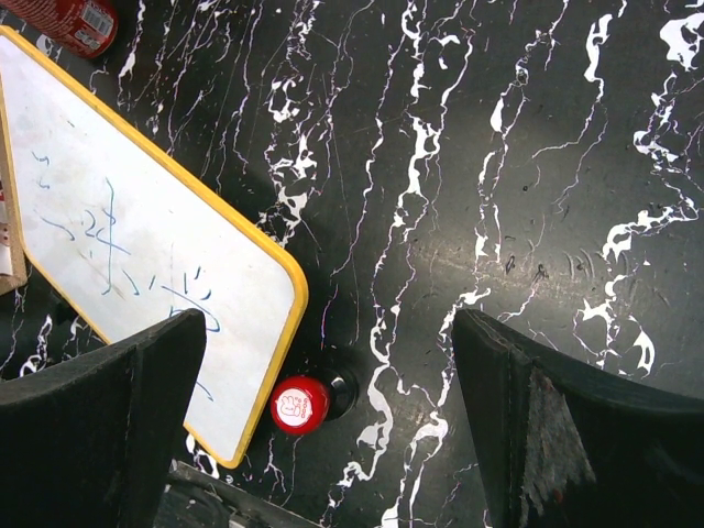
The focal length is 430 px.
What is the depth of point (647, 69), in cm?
30.2
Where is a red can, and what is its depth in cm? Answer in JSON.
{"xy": [81, 24], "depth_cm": 40.6}
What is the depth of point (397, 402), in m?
0.324
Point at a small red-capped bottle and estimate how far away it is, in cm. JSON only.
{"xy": [319, 396], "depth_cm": 27.1}
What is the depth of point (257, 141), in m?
0.384
